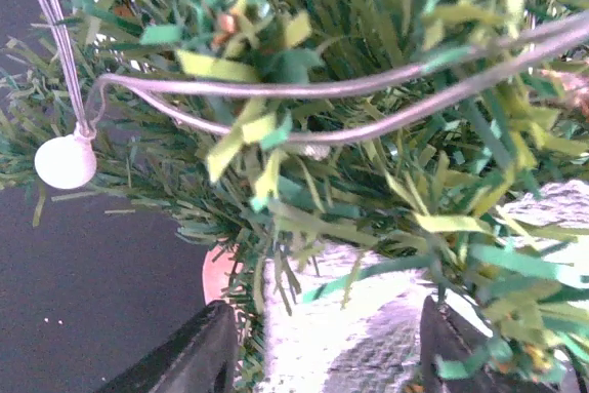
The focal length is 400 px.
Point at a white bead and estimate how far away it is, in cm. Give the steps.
Pixel: (65, 160)
Endpoints: (56, 137), (77, 187)
Apparent span = √((77 - 56)² + (187 - 137)²) = 54 px
Actual span ≈ 1.5 cm
Distance from the camera = focal length · actual span / apparent span = 400 · 1.5 / 54 = 11.1 cm
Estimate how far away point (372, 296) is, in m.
0.083
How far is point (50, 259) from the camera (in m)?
0.306
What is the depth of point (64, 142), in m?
0.114
